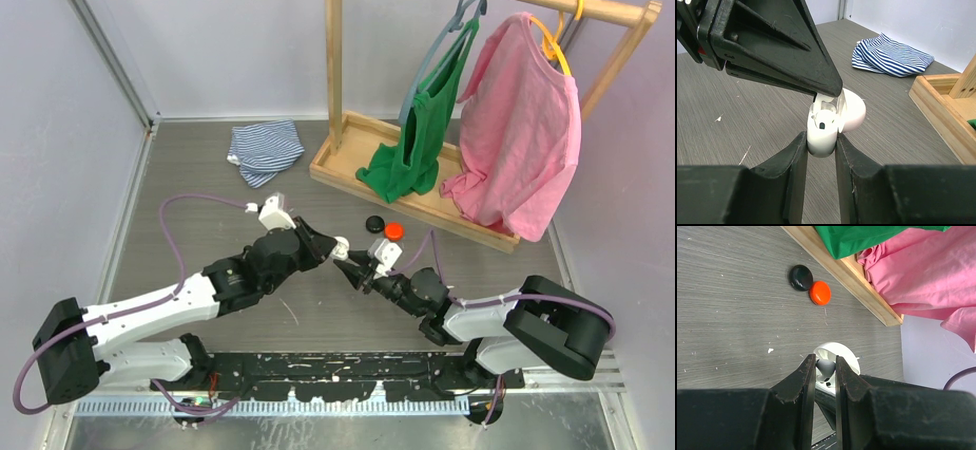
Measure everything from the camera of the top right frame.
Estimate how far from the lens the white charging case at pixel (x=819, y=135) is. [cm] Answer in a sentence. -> The white charging case at pixel (x=819, y=135) appears at a camera distance of 11.5 cm.
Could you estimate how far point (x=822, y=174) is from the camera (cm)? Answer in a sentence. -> The z-distance from the camera to point (x=822, y=174) is 28.0 cm.
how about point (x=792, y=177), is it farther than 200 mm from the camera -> no
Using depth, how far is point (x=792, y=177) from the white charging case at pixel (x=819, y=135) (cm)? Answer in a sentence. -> Between point (x=792, y=177) and the white charging case at pixel (x=819, y=135), the distance is 4.2 cm.
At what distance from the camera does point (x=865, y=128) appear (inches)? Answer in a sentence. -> The range from the camera to point (x=865, y=128) is 13.7 in.
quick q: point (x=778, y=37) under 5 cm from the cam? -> no
